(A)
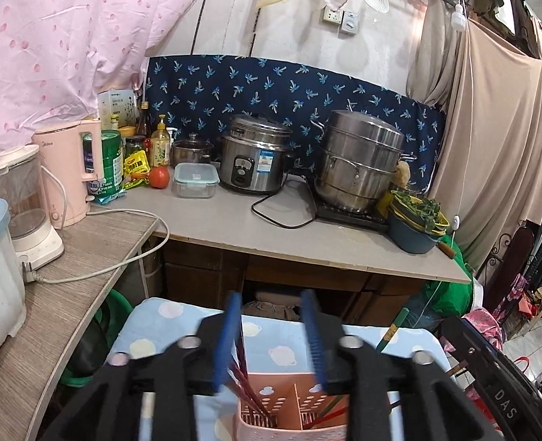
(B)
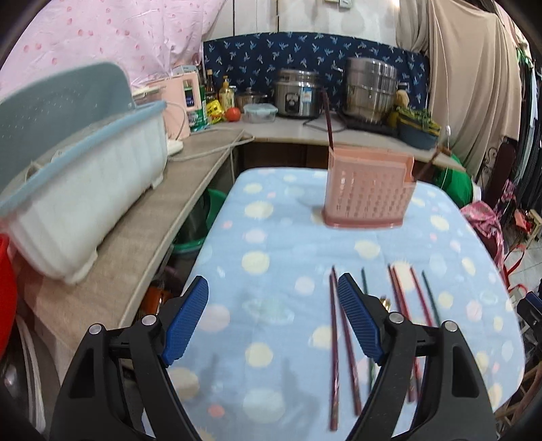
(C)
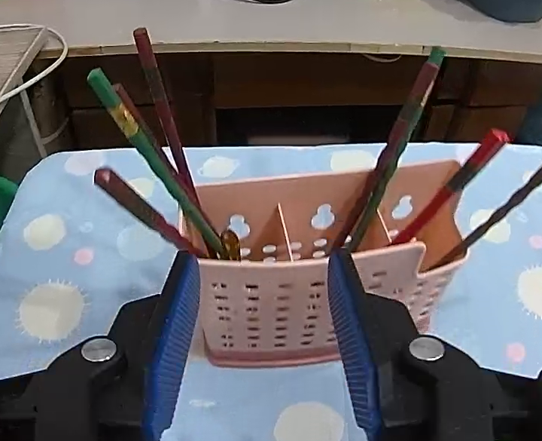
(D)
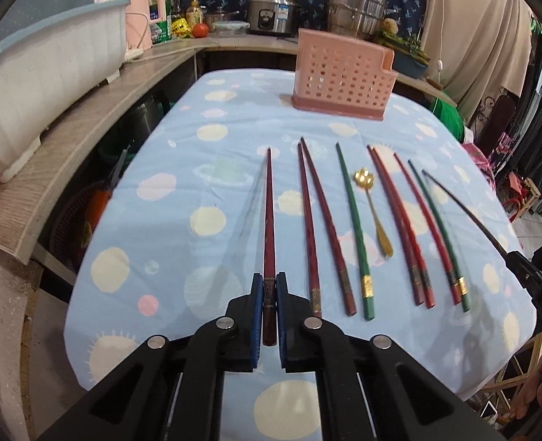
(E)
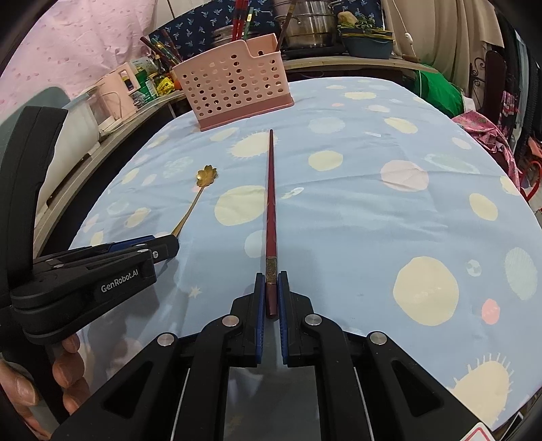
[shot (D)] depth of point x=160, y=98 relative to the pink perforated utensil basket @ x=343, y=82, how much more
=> Just about 25.6cm.
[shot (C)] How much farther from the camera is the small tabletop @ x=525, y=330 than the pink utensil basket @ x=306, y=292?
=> Looks like 9.2cm.
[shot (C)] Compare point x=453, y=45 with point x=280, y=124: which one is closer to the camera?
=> That would be point x=453, y=45.
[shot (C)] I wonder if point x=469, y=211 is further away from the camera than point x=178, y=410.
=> Yep
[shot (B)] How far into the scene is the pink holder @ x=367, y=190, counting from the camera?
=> Estimated at 34.4cm.
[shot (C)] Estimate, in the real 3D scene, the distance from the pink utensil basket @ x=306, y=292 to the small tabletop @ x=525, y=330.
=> Roughly 23.4cm in a straight line.
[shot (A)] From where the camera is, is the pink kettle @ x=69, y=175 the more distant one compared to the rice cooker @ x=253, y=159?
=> Nope
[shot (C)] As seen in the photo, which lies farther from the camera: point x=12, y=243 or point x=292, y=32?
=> Point x=292, y=32, it's more distant.
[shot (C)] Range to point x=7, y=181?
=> Somewhere near 67.8cm.
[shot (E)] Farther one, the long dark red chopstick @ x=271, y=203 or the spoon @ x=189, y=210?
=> The spoon is deeper.
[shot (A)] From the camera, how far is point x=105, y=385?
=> Roughly 5.0cm from the viewpoint.
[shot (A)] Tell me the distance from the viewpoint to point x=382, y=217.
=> About 82.4cm.
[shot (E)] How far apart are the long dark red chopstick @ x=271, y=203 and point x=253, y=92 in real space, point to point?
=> 25.4cm or so.
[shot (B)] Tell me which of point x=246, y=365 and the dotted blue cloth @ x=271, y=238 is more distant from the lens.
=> The dotted blue cloth @ x=271, y=238 is further.
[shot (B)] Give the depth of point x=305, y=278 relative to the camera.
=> About 31.4cm.
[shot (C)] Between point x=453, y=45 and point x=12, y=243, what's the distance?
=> Somewhere around 66.4cm.
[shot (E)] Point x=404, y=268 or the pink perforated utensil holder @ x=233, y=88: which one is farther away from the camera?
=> Probably the pink perforated utensil holder @ x=233, y=88.
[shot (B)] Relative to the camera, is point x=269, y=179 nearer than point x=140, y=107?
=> Nope
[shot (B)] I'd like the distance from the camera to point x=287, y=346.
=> Looks like 23.1cm.
